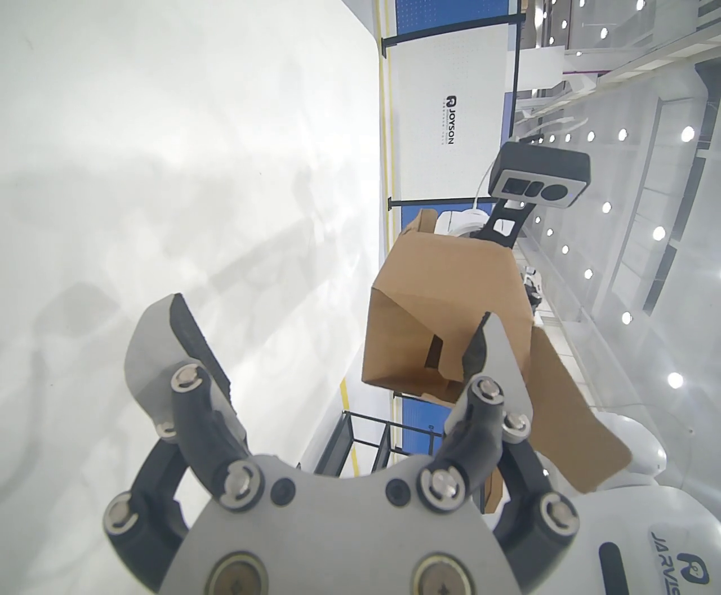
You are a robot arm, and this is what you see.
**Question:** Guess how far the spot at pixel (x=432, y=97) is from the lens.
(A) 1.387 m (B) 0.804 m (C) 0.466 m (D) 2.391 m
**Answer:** D

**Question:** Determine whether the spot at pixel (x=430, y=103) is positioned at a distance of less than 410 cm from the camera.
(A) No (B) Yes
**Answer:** B

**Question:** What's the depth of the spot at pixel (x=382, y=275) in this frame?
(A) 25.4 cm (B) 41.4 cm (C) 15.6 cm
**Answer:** C

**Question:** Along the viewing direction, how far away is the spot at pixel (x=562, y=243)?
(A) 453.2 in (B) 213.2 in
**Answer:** B

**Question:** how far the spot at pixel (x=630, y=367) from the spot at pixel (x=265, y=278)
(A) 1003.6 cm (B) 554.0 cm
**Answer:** B

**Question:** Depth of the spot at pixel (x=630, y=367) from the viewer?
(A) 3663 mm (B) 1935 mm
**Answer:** A

